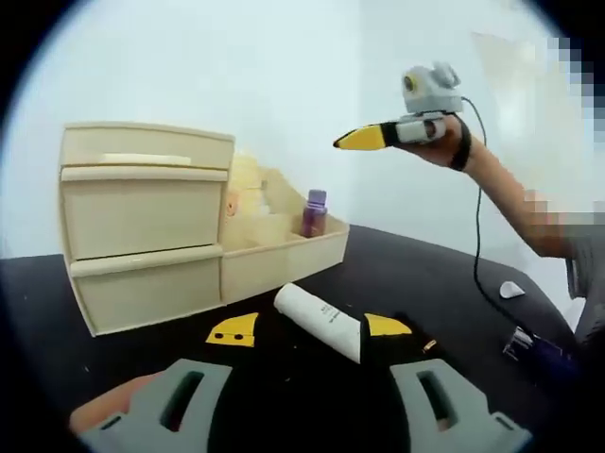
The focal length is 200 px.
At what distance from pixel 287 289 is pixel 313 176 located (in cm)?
44.2

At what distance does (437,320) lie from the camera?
0.165 meters

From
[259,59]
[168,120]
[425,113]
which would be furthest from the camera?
[259,59]

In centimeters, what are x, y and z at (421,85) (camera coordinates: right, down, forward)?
(13.8, -17.0, 16.4)

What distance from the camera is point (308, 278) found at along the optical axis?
0.250m

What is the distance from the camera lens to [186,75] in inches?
8.86

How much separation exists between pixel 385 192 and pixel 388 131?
50.3cm

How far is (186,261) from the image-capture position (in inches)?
5.06

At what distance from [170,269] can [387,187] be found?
66.3cm

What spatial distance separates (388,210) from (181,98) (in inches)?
26.00

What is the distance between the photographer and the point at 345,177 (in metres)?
0.686

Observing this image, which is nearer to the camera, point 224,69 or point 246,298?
point 246,298

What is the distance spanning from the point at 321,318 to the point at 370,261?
22.3 centimetres

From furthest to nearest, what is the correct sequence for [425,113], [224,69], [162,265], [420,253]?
1. [420,253]
2. [224,69]
3. [425,113]
4. [162,265]

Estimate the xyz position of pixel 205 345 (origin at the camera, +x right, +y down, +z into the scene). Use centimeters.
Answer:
(-4.4, 5.2, 6.8)

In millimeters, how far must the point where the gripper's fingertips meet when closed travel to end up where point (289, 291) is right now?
39

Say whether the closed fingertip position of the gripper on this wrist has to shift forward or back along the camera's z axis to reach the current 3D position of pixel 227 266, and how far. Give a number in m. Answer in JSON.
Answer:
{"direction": "forward", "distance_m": 0.036}

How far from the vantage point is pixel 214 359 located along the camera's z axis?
0.061 m

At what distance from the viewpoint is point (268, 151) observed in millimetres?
420

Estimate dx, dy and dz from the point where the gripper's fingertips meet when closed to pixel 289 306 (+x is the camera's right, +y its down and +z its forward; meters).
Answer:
(-0.010, 0.014, 0.029)

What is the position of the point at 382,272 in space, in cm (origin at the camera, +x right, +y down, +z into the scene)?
(12.2, 7.2, 29.6)

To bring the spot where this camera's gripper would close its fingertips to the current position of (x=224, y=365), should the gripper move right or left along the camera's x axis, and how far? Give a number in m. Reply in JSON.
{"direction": "left", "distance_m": 0.028}

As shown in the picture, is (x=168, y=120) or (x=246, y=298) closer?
(x=246, y=298)

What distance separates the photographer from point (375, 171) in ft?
2.157

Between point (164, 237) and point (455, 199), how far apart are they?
685mm

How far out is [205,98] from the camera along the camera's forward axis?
0.272m

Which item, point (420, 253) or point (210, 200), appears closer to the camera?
point (210, 200)
